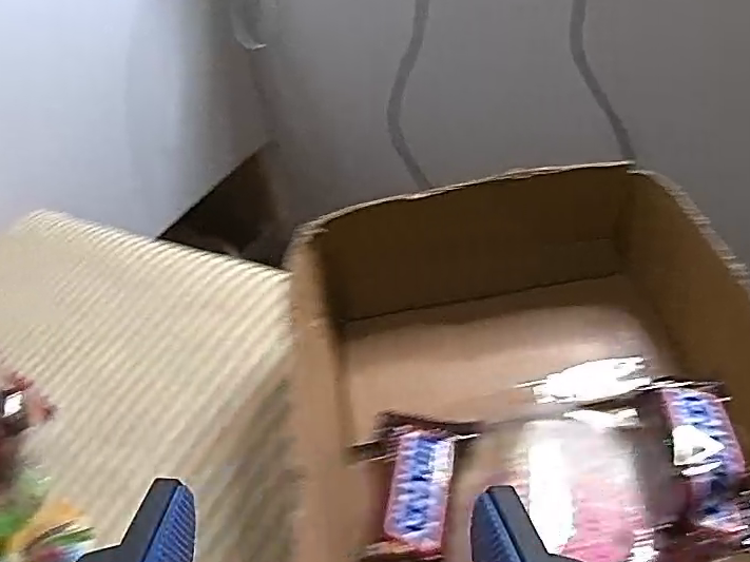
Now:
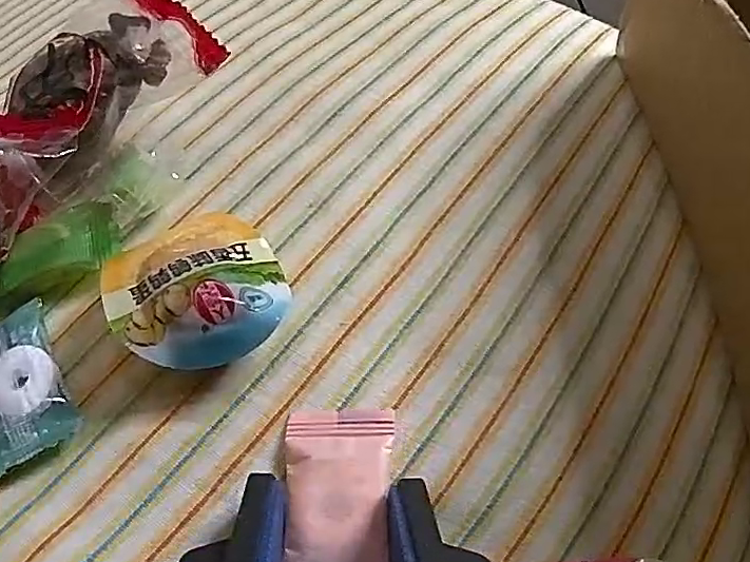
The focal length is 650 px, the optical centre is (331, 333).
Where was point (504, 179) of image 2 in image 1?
[224, 457]
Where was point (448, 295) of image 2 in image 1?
hidden
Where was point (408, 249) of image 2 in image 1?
hidden
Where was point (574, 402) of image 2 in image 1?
out of view
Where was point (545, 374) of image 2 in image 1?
out of view
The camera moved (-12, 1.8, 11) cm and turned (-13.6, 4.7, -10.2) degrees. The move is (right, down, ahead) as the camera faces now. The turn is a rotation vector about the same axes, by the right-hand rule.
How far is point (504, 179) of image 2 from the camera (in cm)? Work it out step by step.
In image 1: (224, 457)
Lens distortion: too large to triangulate
Estimated depth ≈ 16.8 cm
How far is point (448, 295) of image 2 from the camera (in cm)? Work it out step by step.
In image 1: hidden, so can't triangulate
Estimated depth ≈ 14.8 cm
